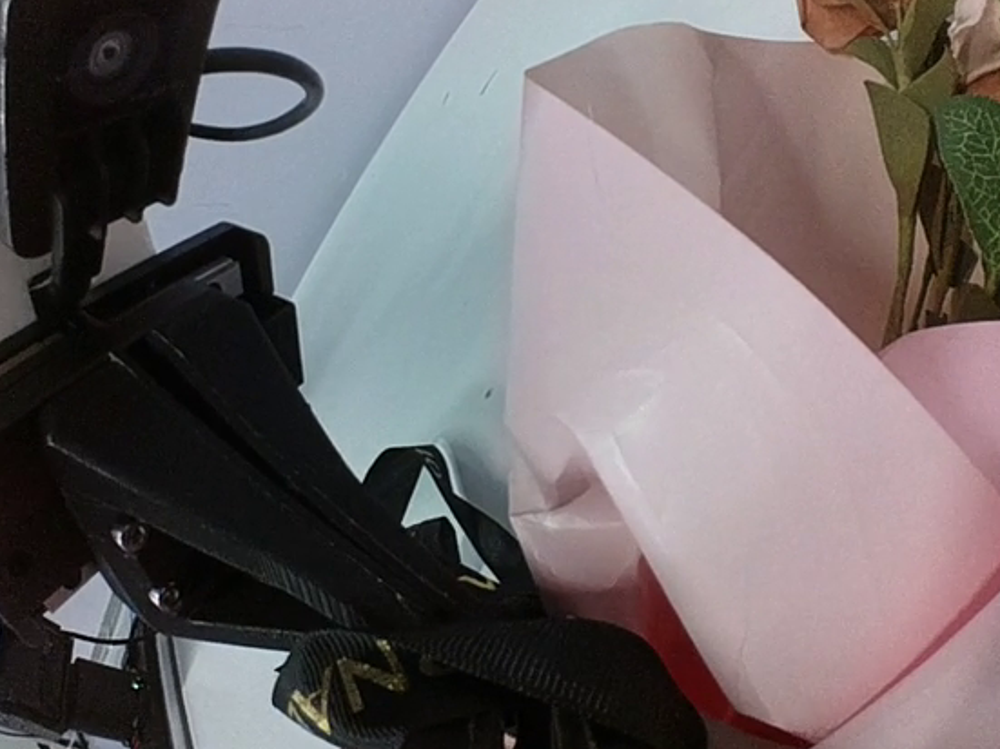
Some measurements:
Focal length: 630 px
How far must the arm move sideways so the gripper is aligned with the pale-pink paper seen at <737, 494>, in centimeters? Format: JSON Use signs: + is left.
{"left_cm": -2.3}
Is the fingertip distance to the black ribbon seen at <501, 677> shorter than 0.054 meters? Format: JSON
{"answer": true}
